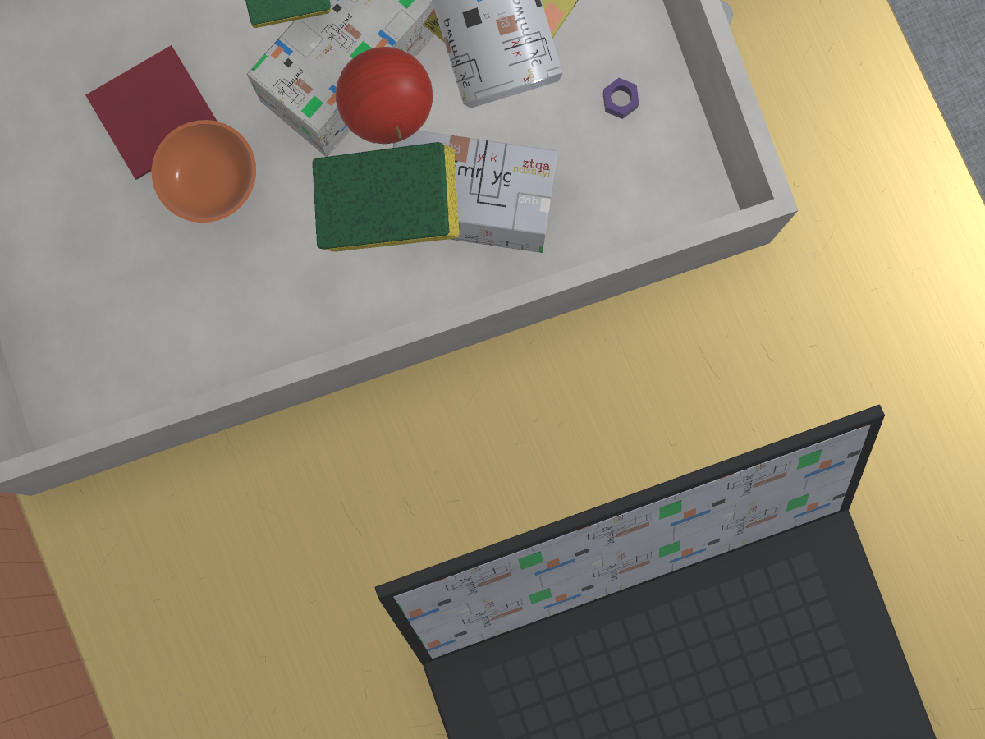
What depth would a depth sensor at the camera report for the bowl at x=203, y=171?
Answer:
Around 1.26 meters.
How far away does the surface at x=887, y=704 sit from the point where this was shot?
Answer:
1.21 meters, roughly.
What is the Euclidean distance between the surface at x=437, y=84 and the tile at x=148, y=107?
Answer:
Close to 0.23 meters.
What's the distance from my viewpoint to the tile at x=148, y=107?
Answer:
Around 1.27 meters.
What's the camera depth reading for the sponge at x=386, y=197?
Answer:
It's about 1.16 meters away.
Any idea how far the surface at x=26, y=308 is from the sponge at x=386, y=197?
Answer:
They're about 0.31 meters apart.
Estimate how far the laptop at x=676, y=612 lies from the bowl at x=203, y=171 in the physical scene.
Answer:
That's roughly 0.50 meters.
